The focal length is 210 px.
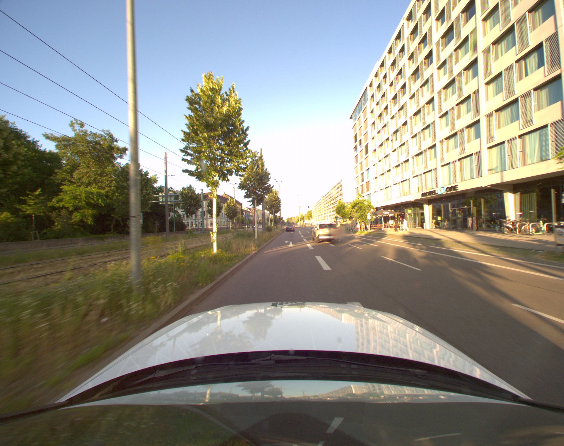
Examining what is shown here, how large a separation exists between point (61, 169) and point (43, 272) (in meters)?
38.3

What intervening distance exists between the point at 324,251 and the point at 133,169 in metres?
9.64

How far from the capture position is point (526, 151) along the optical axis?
15.8 metres

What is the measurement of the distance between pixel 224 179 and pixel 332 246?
27.7 feet

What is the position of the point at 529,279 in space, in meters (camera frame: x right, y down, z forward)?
(6.51, 1.51, 5.65)

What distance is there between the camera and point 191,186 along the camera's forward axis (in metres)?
29.4

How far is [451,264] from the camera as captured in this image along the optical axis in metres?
7.74

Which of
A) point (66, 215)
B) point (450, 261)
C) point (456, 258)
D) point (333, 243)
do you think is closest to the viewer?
point (450, 261)

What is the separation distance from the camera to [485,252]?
10749 millimetres

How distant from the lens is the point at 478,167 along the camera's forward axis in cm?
1968

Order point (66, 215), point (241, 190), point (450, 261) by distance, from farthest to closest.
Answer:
point (66, 215), point (241, 190), point (450, 261)

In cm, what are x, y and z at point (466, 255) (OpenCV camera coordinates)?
(850, 155, 992)

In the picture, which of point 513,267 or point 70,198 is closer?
point 513,267

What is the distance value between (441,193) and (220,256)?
26.3m

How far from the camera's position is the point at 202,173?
30.2 ft

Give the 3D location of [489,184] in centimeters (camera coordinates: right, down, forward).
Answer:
(1783, -322, 1847)

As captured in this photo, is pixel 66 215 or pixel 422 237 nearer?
pixel 422 237

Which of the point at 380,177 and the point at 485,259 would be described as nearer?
the point at 485,259

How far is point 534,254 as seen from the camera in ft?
30.5

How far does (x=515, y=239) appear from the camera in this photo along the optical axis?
45.7 ft

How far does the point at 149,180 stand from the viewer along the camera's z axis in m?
19.6

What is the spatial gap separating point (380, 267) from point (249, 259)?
199 inches

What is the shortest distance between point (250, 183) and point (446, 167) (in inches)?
892
